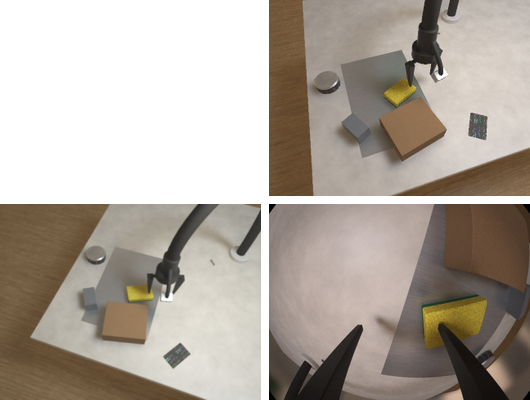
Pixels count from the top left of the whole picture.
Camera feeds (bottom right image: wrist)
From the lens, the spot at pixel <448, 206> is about 7 cm away.
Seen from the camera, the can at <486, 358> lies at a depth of 17 cm.
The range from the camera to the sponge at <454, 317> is 11 cm.
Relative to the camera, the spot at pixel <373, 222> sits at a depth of 9 cm.
